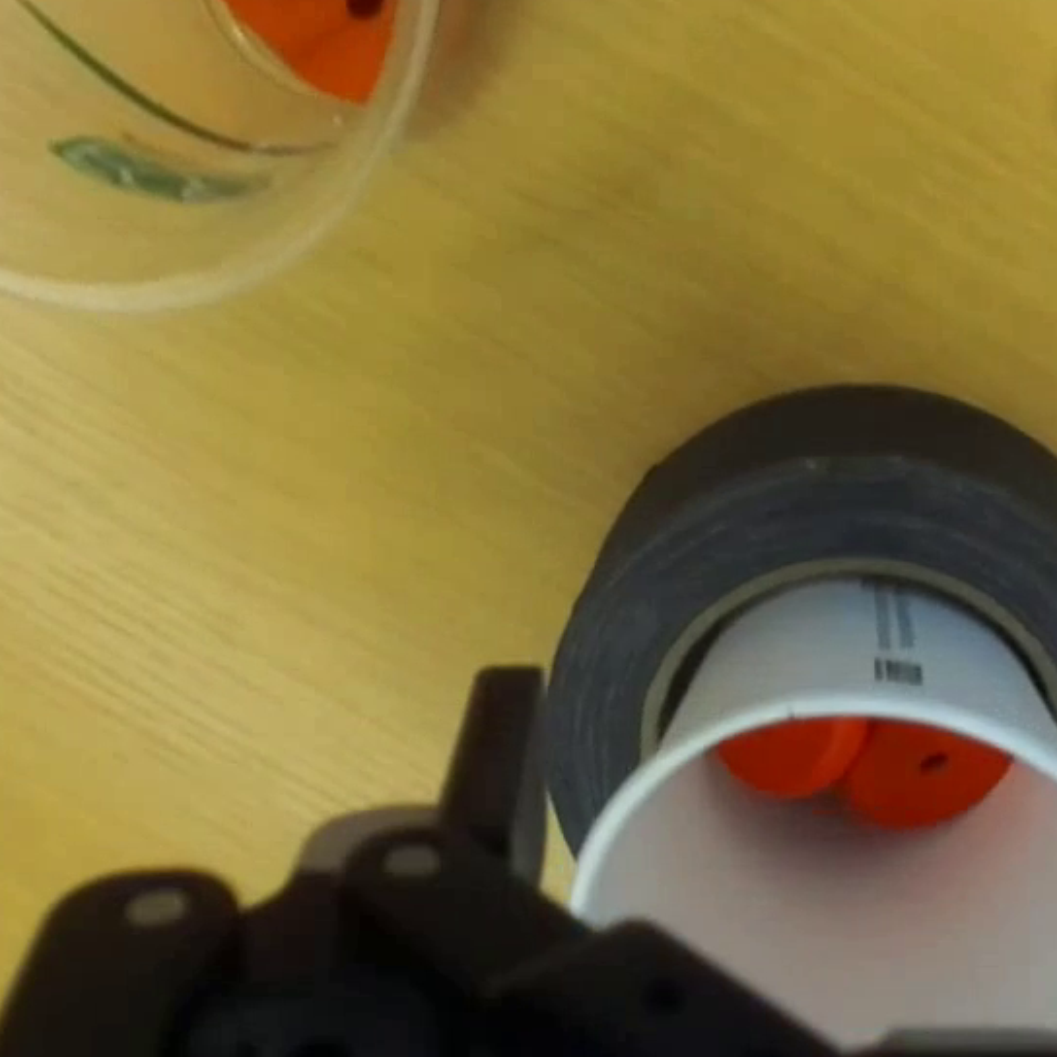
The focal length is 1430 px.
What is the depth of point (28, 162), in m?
0.210
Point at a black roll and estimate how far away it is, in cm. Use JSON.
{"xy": [842, 482], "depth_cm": 25.0}
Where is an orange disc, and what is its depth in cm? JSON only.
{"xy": [920, 774], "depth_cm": 28.3}
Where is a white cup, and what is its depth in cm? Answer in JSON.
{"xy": [980, 920], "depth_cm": 25.7}
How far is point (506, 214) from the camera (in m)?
0.290
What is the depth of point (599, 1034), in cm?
8.8
